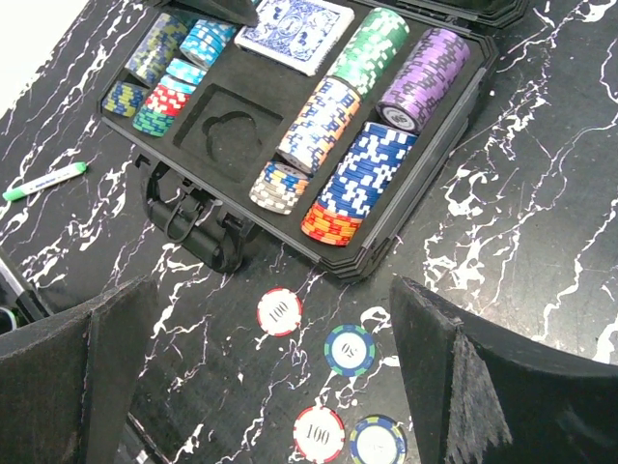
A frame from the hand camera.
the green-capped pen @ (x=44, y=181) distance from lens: 19.0 in
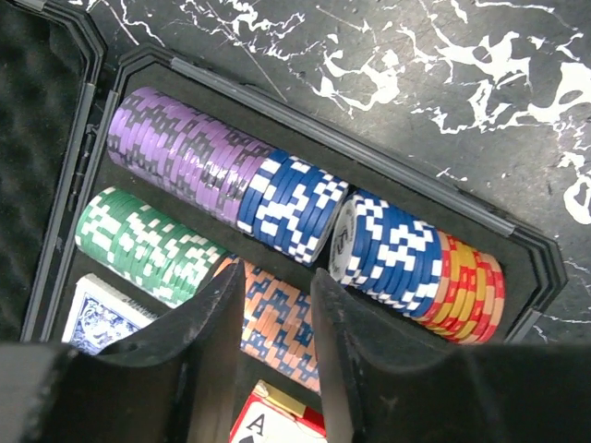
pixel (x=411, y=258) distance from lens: 5.9 in
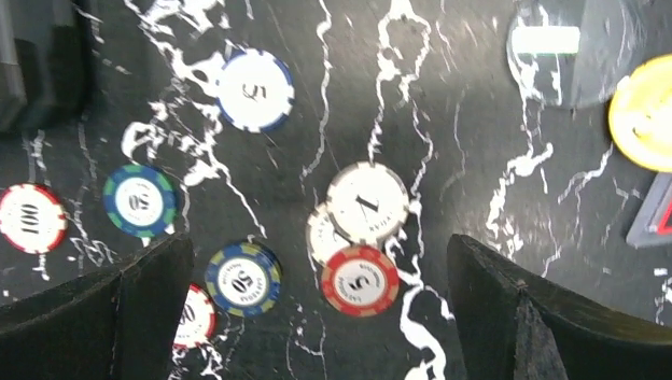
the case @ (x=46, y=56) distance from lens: 8.2 in
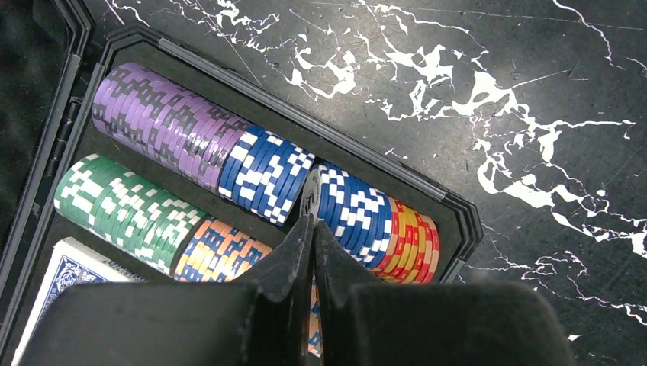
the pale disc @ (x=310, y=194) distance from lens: 5.9 in
